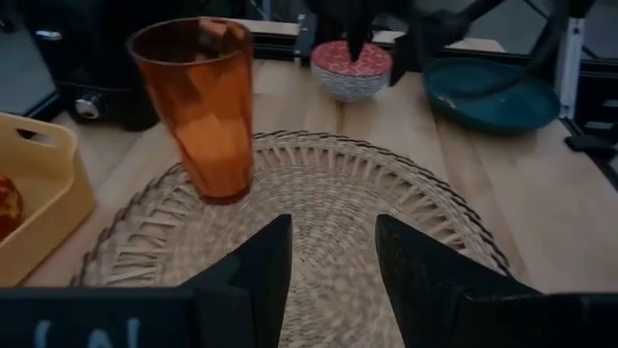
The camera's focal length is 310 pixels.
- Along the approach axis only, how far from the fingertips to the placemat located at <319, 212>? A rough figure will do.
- 0.20m
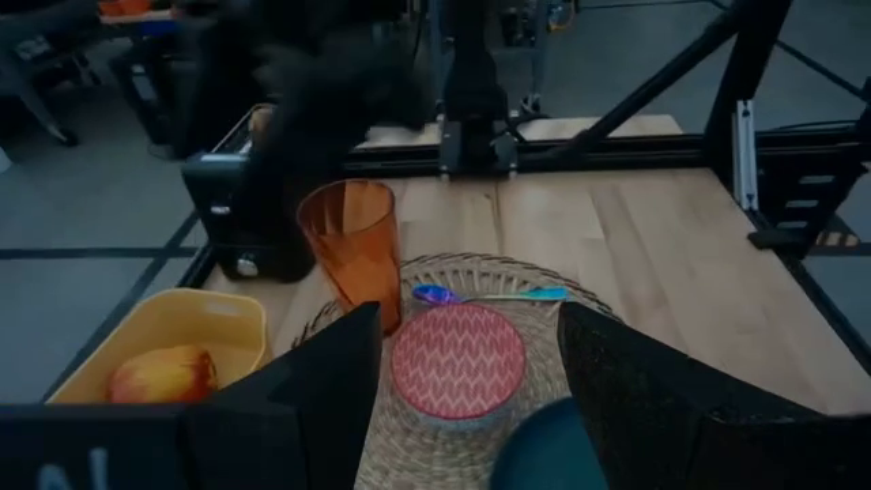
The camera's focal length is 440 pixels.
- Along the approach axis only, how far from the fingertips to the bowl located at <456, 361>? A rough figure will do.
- 0.24m
